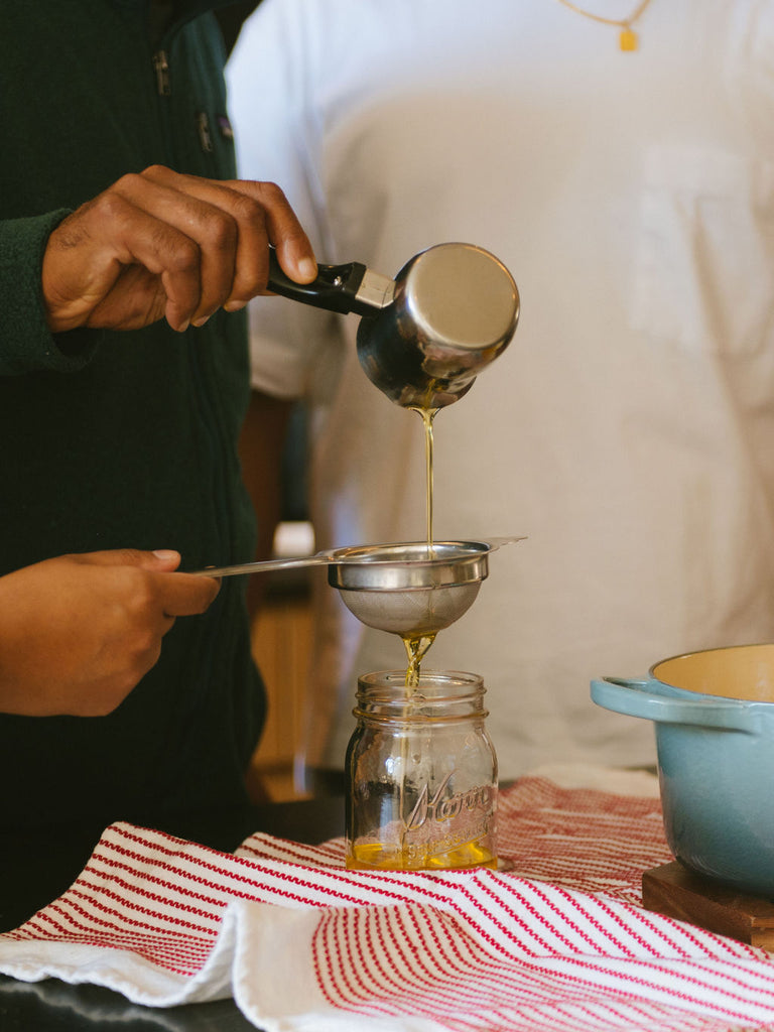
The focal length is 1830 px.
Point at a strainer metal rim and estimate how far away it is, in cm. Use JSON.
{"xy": [409, 565], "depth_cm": 92.0}
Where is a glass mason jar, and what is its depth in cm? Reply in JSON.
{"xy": [420, 774], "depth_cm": 93.3}
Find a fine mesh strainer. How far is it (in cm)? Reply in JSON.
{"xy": [397, 582], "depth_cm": 92.2}
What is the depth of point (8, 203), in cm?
112.6
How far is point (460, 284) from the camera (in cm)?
91.2
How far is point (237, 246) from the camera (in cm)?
93.3
